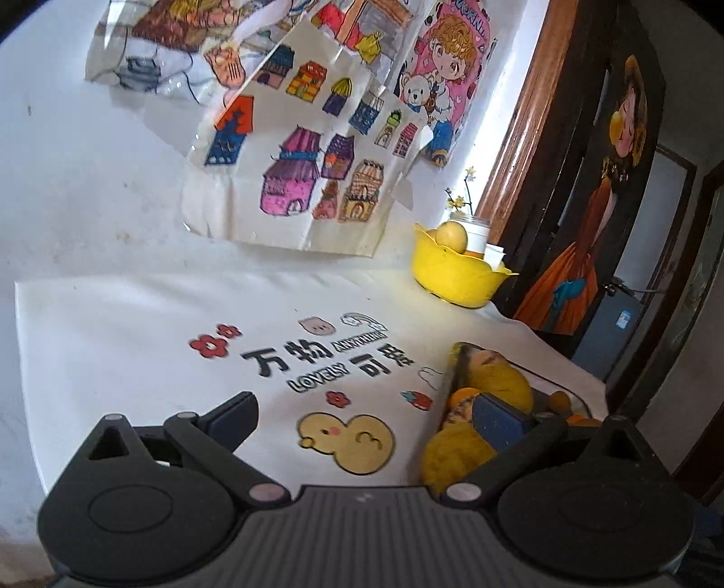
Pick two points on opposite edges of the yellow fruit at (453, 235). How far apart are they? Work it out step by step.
Actual span ≈ 5.4 cm
Endpoints: (437, 229), (467, 241)
Span in pixels = √((467 - 437)² + (241 - 229)²) = 32 px
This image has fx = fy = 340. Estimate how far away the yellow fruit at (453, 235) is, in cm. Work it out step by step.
Distance = focal length × actual span / span in pixels = 340 × 5.4 / 32 = 57.4 cm
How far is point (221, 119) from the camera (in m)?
0.266
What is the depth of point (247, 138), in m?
0.300
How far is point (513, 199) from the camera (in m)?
0.642
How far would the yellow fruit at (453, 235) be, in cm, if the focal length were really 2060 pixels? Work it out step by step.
Distance = focal length × actual span / span in pixels = 2060 × 5.4 / 32 = 347.6 cm
